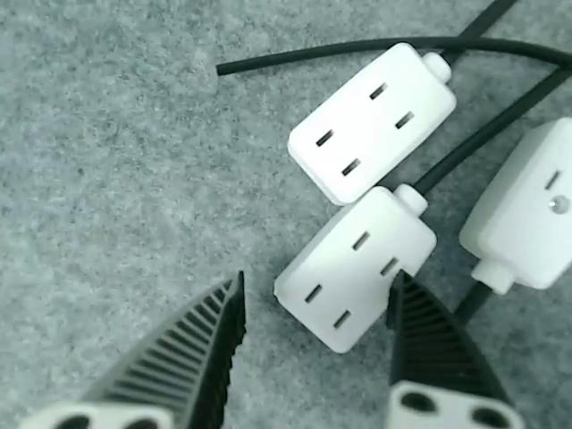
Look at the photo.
Camera distance of the grey carpet near column 116, row 151? Roughly is fine. Use a full sentence. From where the picture was taken, the grey carpet near column 116, row 151 is about 0.13 m away.
I want to know how far the grey carpet near column 116, row 151 is from the spot at column 500, row 172. Roughly is fine. Use a full sentence. From the grey carpet near column 116, row 151 to the spot at column 500, row 172 it is 0.13 m.
What distance separates the spot at column 509, row 178 from the camera? Roughly is fine. Use a full sentence. From the lens, the spot at column 509, row 178 is about 0.12 m away.
